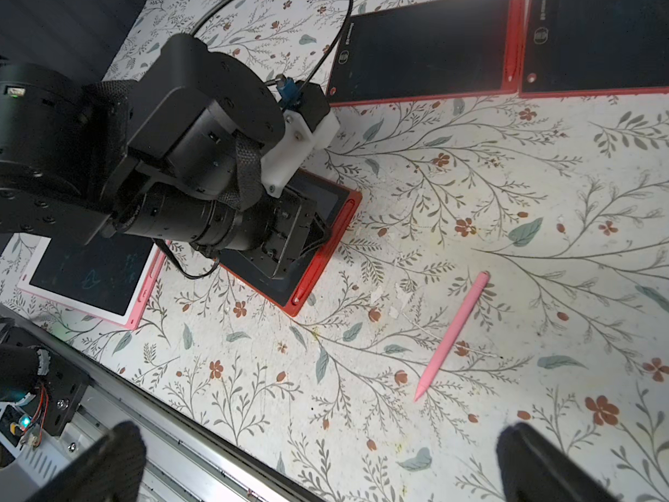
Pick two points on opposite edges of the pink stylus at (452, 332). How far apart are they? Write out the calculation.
True size ≈ 12.1 cm
Opposite edges: (415, 400), (486, 272)
Size in pixels = √((486 − 415)² + (400 − 272)²) = 146 px
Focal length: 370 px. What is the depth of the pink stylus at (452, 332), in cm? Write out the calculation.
Distance = focal length × true size ÷ size in pixels = 370 × 12.1 ÷ 146 = 30.7 cm
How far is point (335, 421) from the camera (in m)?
0.33
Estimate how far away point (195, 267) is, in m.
0.46
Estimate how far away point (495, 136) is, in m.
0.37
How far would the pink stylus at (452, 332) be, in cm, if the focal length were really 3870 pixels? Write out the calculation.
Distance = focal length × true size ÷ size in pixels = 3870 × 12.1 ÷ 146 = 320.7 cm
